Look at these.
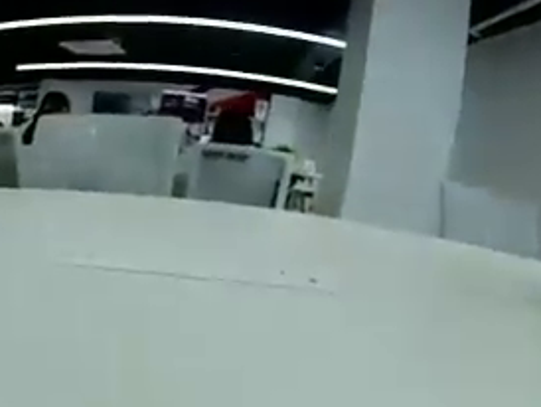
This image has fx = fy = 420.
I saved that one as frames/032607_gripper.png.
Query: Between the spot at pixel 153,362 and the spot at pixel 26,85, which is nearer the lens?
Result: the spot at pixel 153,362
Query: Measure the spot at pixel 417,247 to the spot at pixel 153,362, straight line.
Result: 0.7 m
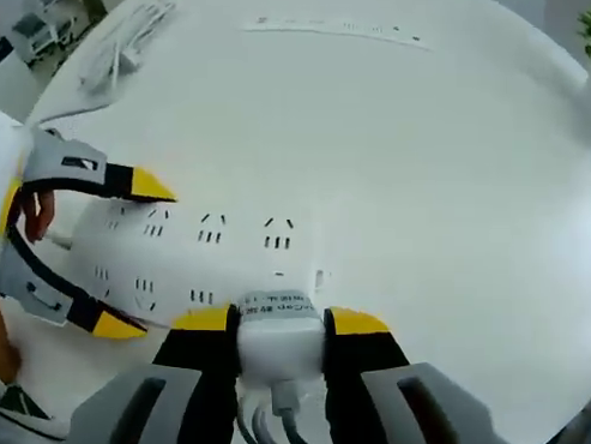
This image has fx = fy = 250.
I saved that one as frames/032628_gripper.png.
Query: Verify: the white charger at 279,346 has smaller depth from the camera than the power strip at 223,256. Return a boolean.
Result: true
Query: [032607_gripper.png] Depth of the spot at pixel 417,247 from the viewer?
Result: 0.8 m
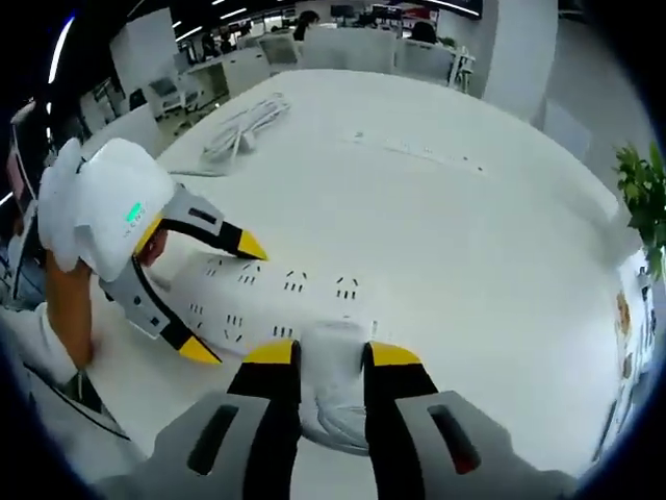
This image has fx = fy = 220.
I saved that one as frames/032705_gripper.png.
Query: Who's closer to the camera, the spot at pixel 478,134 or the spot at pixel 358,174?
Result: the spot at pixel 358,174
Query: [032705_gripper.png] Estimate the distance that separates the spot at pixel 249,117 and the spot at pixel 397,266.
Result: 0.4 m
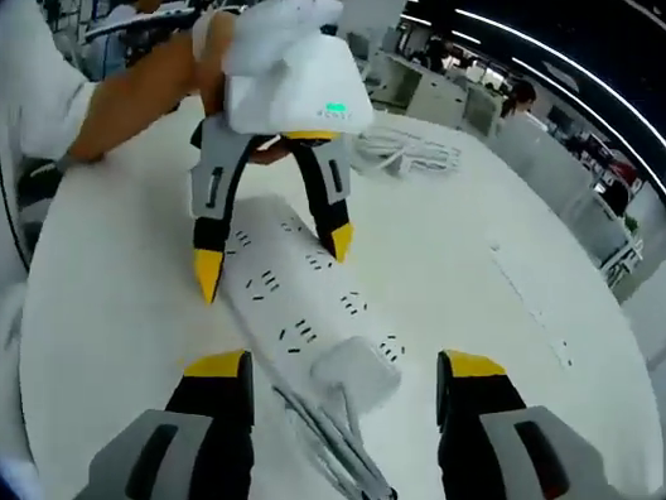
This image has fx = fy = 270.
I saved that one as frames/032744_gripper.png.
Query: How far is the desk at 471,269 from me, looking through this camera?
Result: 0.3 m
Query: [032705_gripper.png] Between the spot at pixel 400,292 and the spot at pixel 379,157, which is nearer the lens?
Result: the spot at pixel 400,292
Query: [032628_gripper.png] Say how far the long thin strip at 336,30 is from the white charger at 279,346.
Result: 0.4 m
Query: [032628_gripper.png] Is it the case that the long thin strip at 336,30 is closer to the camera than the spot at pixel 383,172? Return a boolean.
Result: false
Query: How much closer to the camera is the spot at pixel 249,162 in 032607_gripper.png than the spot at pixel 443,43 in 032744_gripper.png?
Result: 1.5 m
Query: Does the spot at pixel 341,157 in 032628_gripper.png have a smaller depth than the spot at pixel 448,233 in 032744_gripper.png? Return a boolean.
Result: true
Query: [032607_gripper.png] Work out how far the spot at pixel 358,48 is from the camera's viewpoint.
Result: 2.9 m
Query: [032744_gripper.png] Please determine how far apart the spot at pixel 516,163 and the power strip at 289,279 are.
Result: 1.2 m
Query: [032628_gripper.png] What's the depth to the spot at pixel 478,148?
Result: 0.2 m
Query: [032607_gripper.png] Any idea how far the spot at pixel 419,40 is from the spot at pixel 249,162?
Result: 1.6 m
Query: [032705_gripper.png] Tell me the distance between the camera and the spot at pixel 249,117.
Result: 0.4 m
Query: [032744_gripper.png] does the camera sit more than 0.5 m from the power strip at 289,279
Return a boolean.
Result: false
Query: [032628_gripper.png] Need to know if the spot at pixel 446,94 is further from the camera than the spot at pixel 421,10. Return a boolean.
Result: false
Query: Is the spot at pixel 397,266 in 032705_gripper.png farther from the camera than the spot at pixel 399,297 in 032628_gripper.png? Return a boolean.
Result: true
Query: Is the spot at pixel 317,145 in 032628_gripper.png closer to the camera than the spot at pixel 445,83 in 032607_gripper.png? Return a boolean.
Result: true
